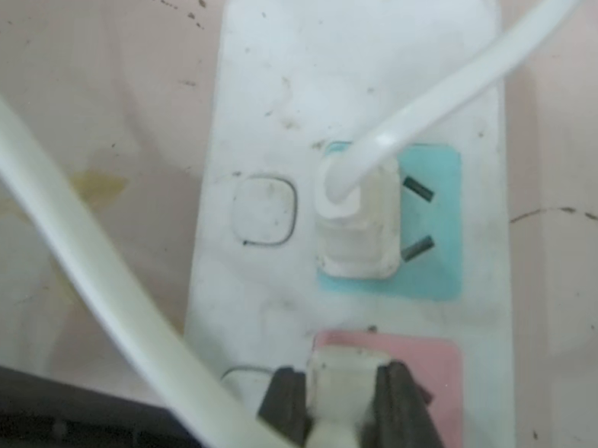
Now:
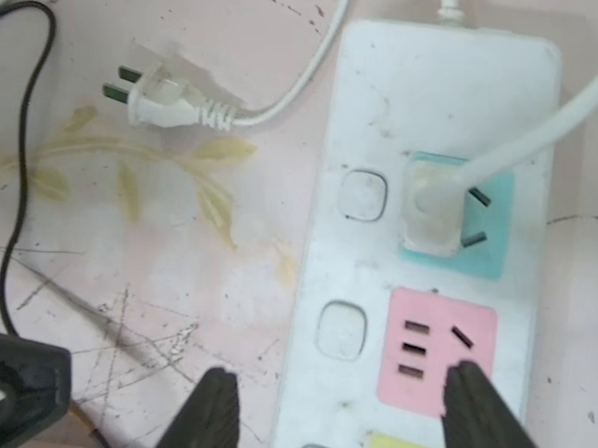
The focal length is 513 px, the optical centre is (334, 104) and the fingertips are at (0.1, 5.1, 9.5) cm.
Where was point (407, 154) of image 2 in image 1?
[318, 147]
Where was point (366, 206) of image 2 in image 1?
[269, 224]
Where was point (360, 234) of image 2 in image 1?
[265, 264]
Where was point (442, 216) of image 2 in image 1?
[370, 213]
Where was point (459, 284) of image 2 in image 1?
[405, 314]
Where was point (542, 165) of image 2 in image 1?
[494, 138]
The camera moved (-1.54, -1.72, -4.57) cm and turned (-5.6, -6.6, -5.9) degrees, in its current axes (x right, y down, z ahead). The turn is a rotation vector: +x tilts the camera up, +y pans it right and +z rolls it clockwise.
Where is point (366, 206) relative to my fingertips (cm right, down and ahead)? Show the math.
Match in image 1: (269, 224)
Lens distortion: small
Corrected for the turn = (269, 224) rotated by (5.6, 6.6, 5.9) degrees = (320, 167)
Shift in x = 320 − 366 = -46 px
Pixels from centre = 320 − 334 = -14 px
Depth = (focal length × move right − pixels from centre × move ahead) ÷ shift = (513 × (-1.54) − (-14) × (-4.57)) ÷ (-46) = (-790.02 − 63.98) ÷ (-46) = -854 ÷ (-46) = 18.6 cm
Right of the camera ≈ 1.1 cm
Down from the camera ≈ 3.5 cm
From the fingertips = (right, down, depth) − fingertips = (1.1, 3.5, 18.6) − (0.1, 5.1, 9.5) = (1.0, -1.6, 9.1) cm
Between the fingers? no
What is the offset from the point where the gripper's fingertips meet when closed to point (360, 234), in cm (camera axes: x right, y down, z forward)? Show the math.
Match in image 1: (265, 264)
Lens distortion: small
Corrected for the turn = (265, 264) rotated by (5.6, 6.6, 5.9) degrees = (312, 205)
Shift in x = 312 − 360 = -48 px
Pixels from centre = 312 − 334 = -22 px
Depth = (focal length × move right − pixels from centre × move ahead) ÷ shift = (513 × (-1.54) − (-22) × (-4.57)) ÷ (-48) = (-790.02 − 100.54) ÷ (-48) = -890.56 ÷ (-48) = 18.6 cm
Right of the camera ≈ 1.0 cm
Down from the camera ≈ 4.4 cm
From the fingertips = (right, down, depth) − fingertips = (1.0, 4.4, 18.6) − (0.1, 5.1, 9.5) = (0.9, -0.7, 9.1) cm
Between the fingers? no
